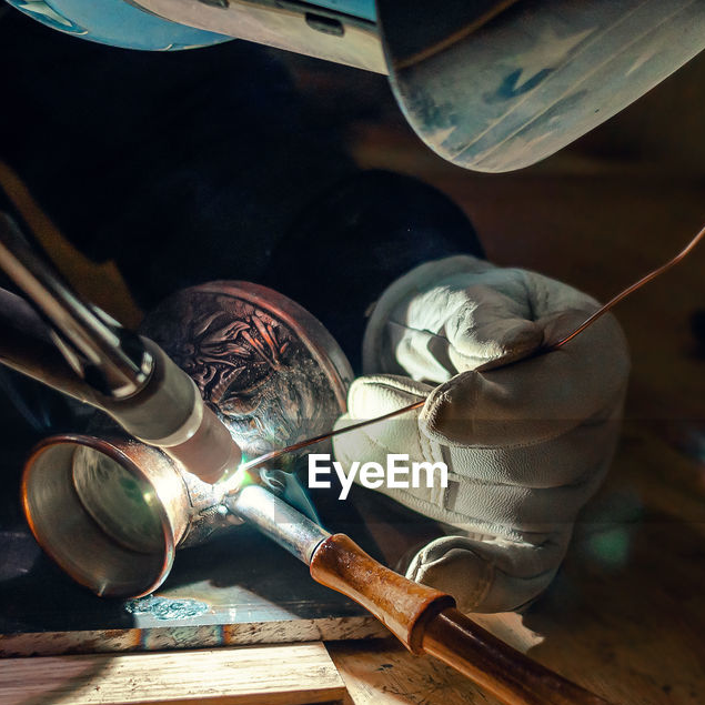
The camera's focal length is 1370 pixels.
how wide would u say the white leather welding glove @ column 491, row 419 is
12.2 cm

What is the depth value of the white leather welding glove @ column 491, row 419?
44.2 cm

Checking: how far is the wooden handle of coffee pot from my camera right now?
39.3 cm

